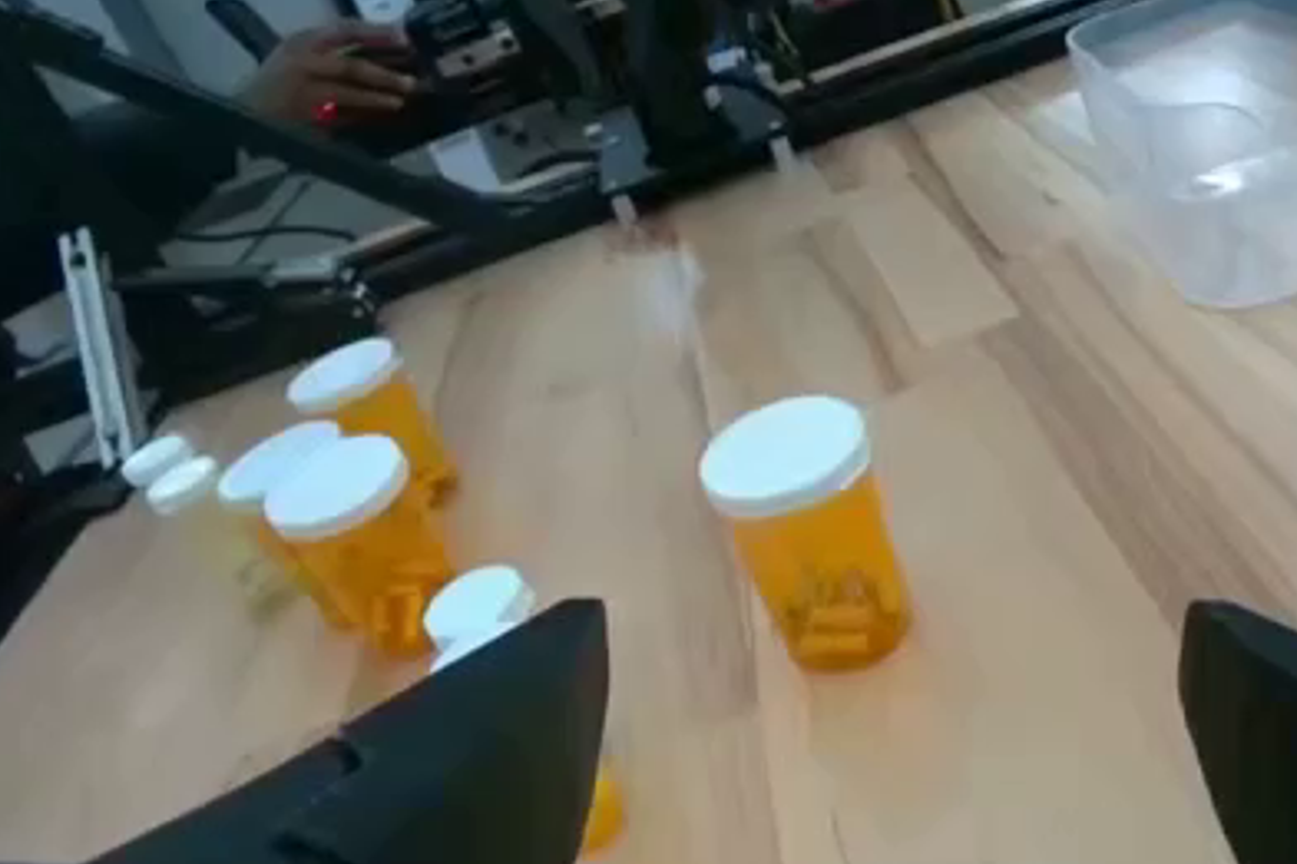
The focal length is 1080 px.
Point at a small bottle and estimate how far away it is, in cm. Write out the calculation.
Pixel: (345, 518)
Endpoints: (322, 590), (426, 508)
Apparent size = √((426 - 322)² + (590 - 508)²) = 132 px
True size ≈ 4.3 cm
Depth = focal length · true size / apparent size = 1080 · 4.3 / 132 = 35.2 cm
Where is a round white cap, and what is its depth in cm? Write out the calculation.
Pixel: (355, 369)
Endpoints: (293, 400), (394, 349)
Apparent size = √((394 - 293)² + (400 - 349)²) = 113 px
True size ≈ 4.2 cm
Depth = focal length · true size / apparent size = 1080 · 4.2 / 113 = 40.1 cm
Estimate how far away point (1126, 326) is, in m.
0.402
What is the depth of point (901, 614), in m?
0.301
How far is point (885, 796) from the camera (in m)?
0.261
